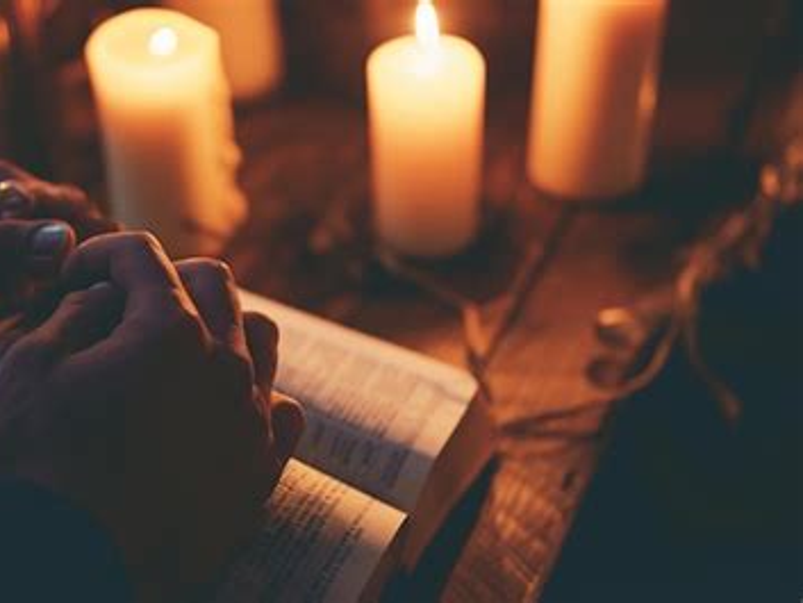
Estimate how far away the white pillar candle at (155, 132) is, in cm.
88.9
